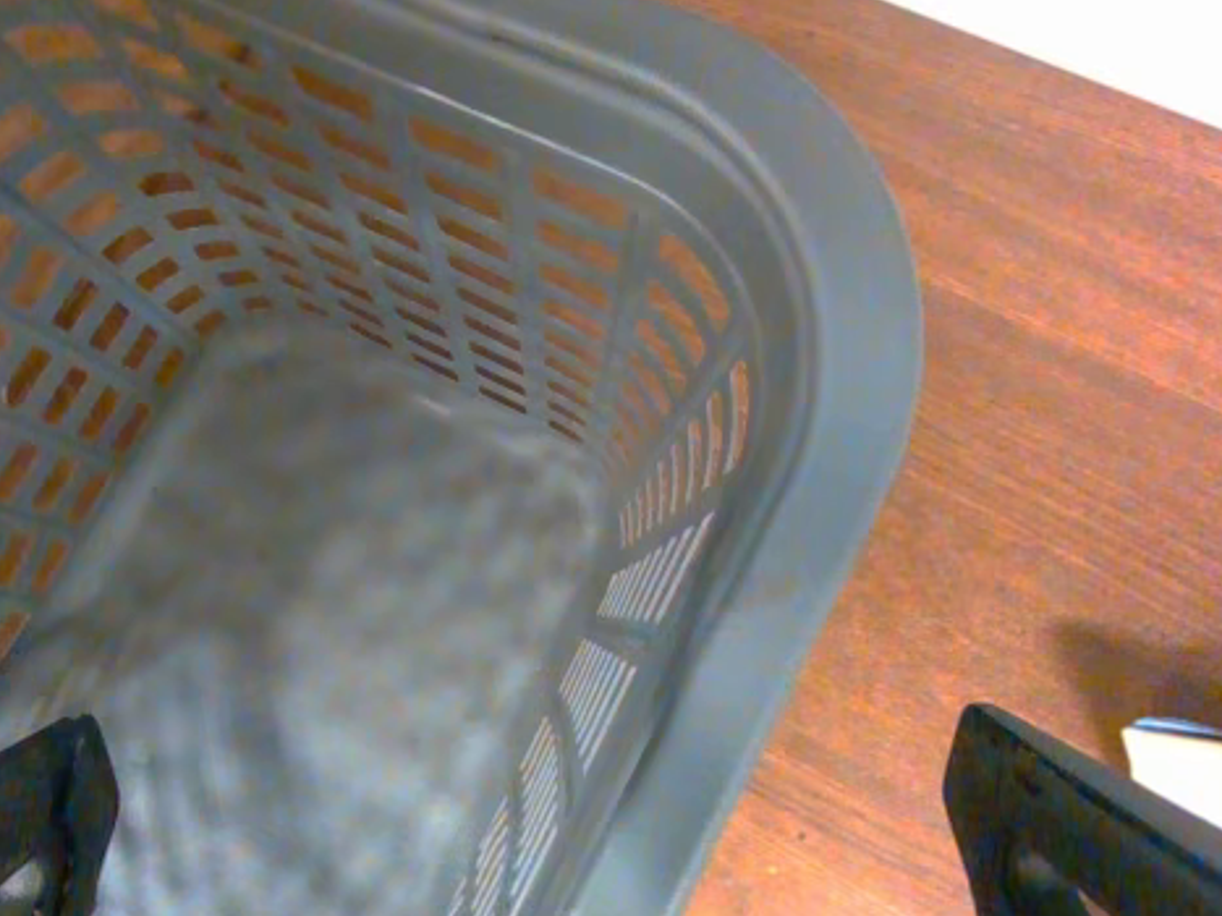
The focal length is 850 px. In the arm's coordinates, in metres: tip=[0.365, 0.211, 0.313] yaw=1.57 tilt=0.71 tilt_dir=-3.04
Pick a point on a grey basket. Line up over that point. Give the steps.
Grey basket: pixel (43, 179)
Spot straight below the gripper: (592, 694)
Gap right in the image ≈ -0.193 m
Gap up in the image ≈ 0.180 m
Image right, in the arm's axes = (cos(yaw), sin(yaw)) = (cos(1.57), sin(1.57)) = (0.001, 1.000)
Image up, in the arm's axes = (-sin(yaw), cos(yaw)) = (-1.000, 0.001)
Move = gap right · image right + gap up · image up = -0.193 · (0.001, 1.000) + 0.180 · (-1.000, 0.001) = (-0.180, -0.193) m
New position = tip + move = (0.365, 0.211) + (-0.180, -0.193) = (0.185, 0.018) m
Length of the move = √((-0.180)² + (-0.193)²) = 0.264 m
Lined up before the move (within 0.02 m)? 0.264 ≥ 0.02, so no
